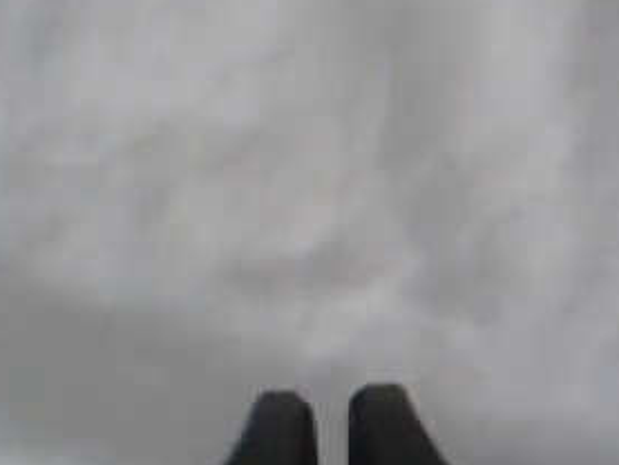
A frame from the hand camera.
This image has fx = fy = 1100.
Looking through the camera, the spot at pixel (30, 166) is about 16.5 cm away.
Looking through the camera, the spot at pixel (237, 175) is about 16.0 cm away.
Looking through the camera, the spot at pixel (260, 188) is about 16.0 cm away.
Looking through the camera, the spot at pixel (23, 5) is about 16.0 cm away.
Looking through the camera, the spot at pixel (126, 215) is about 16.5 cm away.
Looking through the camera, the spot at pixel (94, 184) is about 16.4 cm away.
